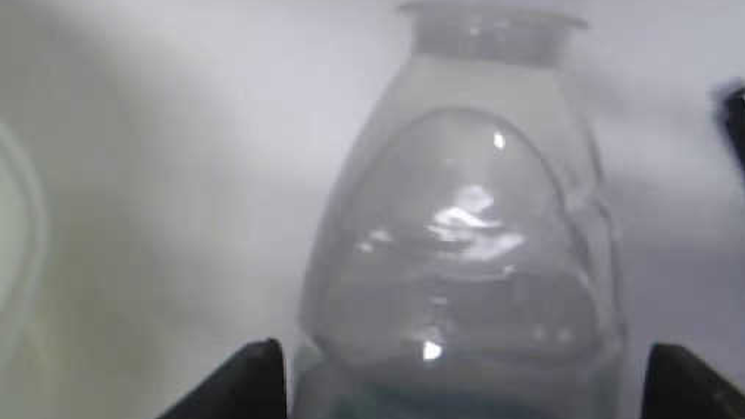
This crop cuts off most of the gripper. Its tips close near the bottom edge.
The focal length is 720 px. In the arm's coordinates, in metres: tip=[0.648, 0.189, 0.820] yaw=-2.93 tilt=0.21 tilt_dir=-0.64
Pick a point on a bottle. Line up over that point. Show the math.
Bottle: pixel (457, 360)
Going straight down, the gripper lands at: (485, 331)
Error right in the image ≈ -0.006 m
Error up in the image ≈ -0.007 m
Image right, in the arm's axes = (cos(yaw), sin(yaw)) = (cos(-2.93), sin(-2.93)) = (-0.978, -0.210)
Image up, in the arm's axes = (-sin(yaw), cos(yaw)) = (0.210, -0.978)
Move = error right × image right + error up × image up = -0.006 × (-0.978, -0.210) + (-0.007) × (0.210, -0.978) = (0.004, 0.008) m
Goal = tip + move = (0.648, 0.189) + (0.004, 0.008) = (0.652, 0.197) m
Length of the move = √(0.004² + 0.008²) = 0.009 m
Lined up before the move (within 0.02 m)? 0.009 < 0.02, so yes
